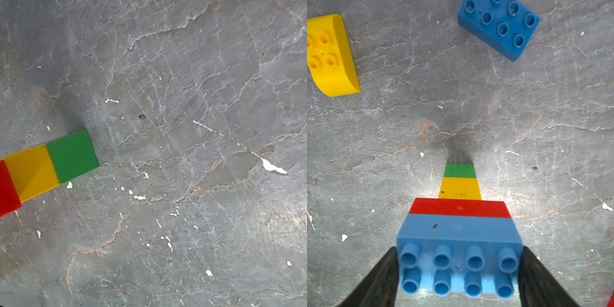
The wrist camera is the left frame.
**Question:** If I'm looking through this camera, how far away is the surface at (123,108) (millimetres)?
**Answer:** 278

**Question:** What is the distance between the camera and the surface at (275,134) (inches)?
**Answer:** 7.7

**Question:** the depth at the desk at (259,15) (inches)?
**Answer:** 7.1

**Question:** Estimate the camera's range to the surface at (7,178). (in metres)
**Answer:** 0.255

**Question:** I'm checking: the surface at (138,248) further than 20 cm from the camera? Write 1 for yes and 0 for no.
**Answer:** 1

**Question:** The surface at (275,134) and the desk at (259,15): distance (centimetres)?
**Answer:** 5.9

